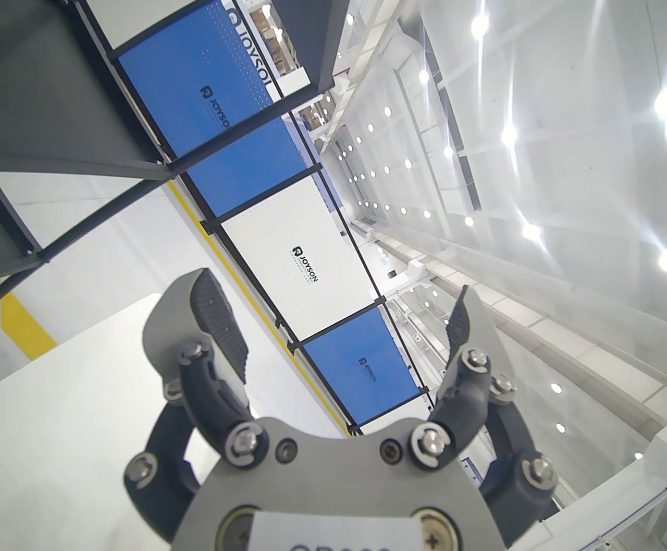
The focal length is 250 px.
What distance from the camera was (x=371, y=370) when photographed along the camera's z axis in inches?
117.98

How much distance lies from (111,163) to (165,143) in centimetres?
228.6

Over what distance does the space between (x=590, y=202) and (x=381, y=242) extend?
785.1 centimetres

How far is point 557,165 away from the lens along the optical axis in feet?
20.605

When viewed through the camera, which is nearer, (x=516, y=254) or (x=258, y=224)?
(x=258, y=224)

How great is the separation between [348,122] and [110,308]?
535.18 inches

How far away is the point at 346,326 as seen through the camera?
276.3cm

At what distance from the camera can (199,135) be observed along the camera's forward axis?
2.044m

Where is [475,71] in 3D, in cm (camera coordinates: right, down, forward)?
(398.0, -600.8, 691.2)

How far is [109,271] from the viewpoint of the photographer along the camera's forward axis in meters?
1.106

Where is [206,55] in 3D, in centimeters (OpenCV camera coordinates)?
(-106.5, -175.4, 186.7)

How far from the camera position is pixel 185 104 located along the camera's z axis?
1.965m

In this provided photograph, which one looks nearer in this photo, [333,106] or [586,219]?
[586,219]

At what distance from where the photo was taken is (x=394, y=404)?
3.229 meters

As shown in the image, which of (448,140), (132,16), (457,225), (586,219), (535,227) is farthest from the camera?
(457,225)

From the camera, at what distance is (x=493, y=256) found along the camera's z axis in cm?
948.5

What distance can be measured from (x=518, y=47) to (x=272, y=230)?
8084 millimetres

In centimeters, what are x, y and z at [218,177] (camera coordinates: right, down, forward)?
(-106.6, -86.5, 215.7)

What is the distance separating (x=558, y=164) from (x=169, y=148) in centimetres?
860.6

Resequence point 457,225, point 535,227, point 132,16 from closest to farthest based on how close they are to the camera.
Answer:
1. point 132,16
2. point 535,227
3. point 457,225

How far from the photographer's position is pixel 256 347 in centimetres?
208.3

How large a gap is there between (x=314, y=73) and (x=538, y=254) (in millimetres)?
9888

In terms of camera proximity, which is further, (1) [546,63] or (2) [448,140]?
(2) [448,140]
